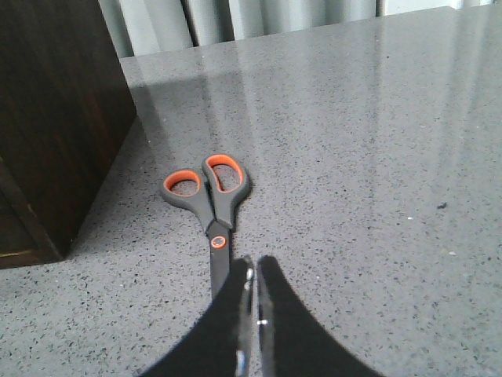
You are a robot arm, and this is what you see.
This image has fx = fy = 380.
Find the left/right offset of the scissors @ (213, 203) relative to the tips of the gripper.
Left by 0.032 metres
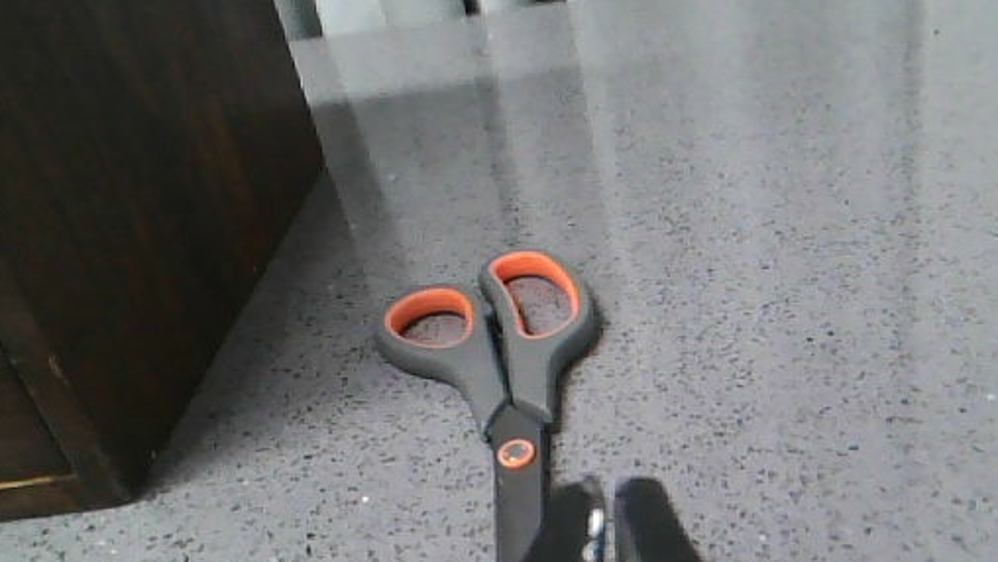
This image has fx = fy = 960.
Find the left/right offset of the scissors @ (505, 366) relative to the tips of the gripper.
Left by 0.032 metres
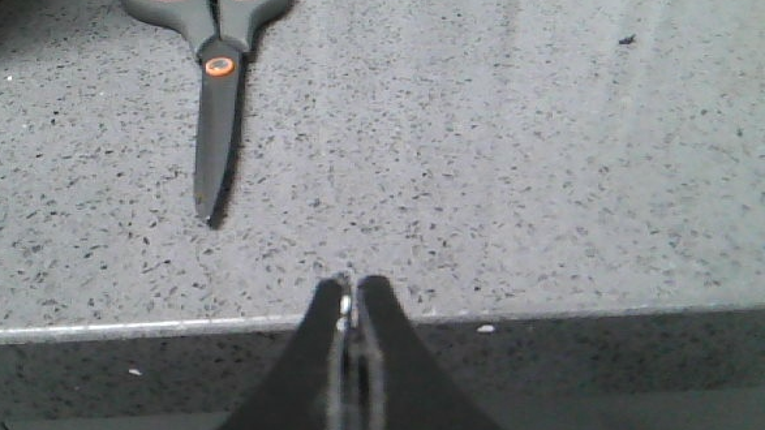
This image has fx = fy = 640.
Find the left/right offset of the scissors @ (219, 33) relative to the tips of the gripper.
Left by 0.056 metres
